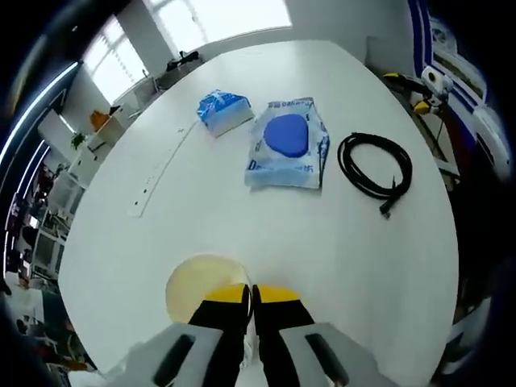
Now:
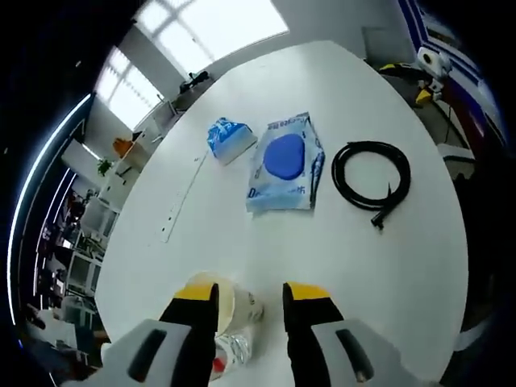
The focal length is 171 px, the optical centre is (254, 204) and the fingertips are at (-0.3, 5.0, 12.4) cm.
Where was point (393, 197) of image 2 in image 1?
[397, 190]
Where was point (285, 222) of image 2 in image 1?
[288, 200]
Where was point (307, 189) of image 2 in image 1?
[315, 169]
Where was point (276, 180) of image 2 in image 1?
[278, 155]
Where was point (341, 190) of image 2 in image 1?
[348, 175]
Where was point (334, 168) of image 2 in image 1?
[340, 153]
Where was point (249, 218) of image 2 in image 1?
[246, 193]
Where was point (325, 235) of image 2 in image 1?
[334, 217]
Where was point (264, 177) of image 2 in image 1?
[265, 151]
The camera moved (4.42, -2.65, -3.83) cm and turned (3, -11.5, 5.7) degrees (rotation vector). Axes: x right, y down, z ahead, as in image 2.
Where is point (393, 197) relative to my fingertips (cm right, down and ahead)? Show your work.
In image 1: (397, 190)
Lens distortion: too large to triangulate
Depth by eye ~ 17.1 cm
Right of the camera ~ 18.5 cm
Down from the camera ~ -0.9 cm
From the fingertips = (right, down, depth) - fingertips = (18.5, -0.9, 17.1) - (-0.3, 5.0, 12.4) = (18.8, -5.9, 4.7) cm
Between the fingers? no
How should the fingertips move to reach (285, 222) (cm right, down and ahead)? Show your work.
In image 1: (288, 200)
Lens distortion: small
Corrected for the turn = (288, 200) rotated by (-3, 11.5, -5.7) degrees = (325, 204)
Disparity in x = 325 - 285 = 40 px
Pixels from centre = 325 - 254 = 71 px
Depth = (focal length * move right - pixels from centre * move ahead) / disparity = (171 * 4.42 - 71 * (-3.83)) / 40 = (755.82 - (-271.93)) / 40 = 1027.75 / 40 = 25.7 cm
Right of the camera = (x - centre x) * depth / focal length = (285 - 254) * 25.7 / 171 = 4.7 cm
Down from the camera = (y - centre y) * depth / focal length = (222 - 204) * 25.7 / 171 = 2.7 cm
From the fingertips = (right, down, depth) - fingertips = (4.7, 2.7, 25.7) - (-0.3, 5.0, 12.4) = (5.0, -2.3, 13.3) cm
Between the fingers? no
